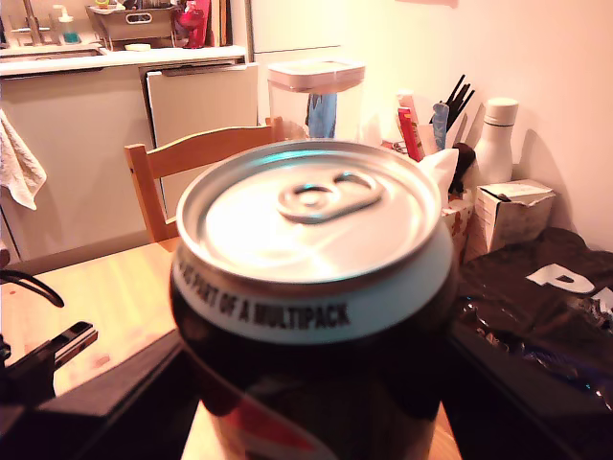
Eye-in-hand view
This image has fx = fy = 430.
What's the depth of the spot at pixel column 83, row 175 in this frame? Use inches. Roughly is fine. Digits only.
72

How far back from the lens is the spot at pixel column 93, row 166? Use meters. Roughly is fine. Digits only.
1.84

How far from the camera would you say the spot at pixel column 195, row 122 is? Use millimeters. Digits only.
1904

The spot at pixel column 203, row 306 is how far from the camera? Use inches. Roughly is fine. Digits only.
3

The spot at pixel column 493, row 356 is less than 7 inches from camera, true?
Yep

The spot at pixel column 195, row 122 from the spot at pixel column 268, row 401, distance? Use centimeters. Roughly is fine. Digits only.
197

